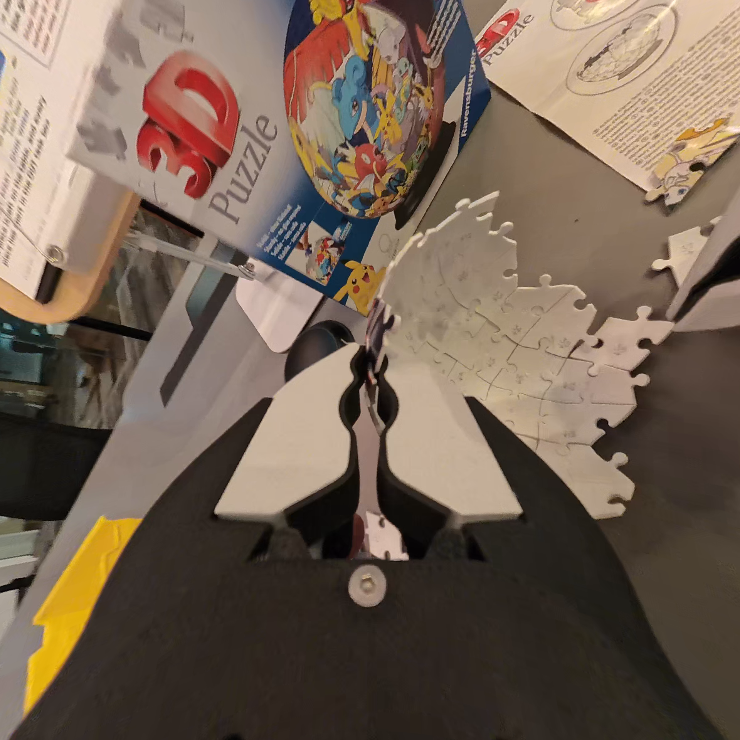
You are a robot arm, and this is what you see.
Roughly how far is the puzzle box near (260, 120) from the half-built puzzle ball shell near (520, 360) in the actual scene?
18.0cm
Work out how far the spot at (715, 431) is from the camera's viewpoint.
13.2cm
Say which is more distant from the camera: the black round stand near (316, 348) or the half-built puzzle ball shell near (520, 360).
The black round stand
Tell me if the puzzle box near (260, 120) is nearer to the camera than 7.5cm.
No
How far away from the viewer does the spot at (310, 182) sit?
18.1cm
